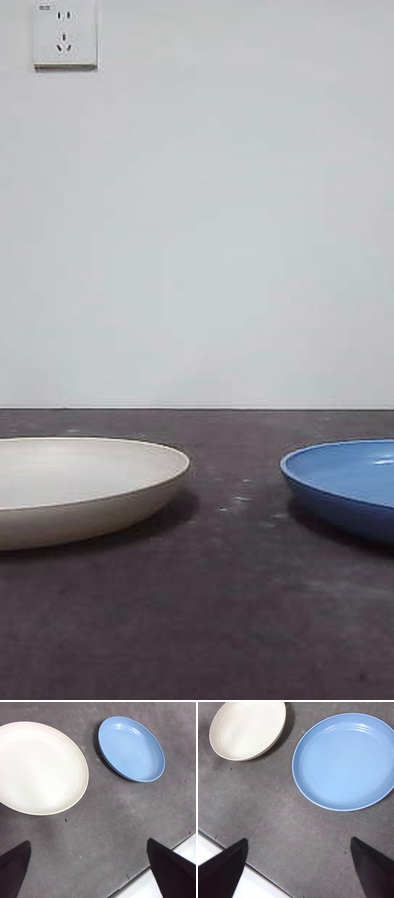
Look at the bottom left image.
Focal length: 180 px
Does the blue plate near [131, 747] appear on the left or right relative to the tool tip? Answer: right
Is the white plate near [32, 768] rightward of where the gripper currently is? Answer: nope
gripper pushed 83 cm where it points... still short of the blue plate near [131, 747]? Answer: nope
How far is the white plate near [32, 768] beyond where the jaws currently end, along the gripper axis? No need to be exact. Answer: 0.26 m
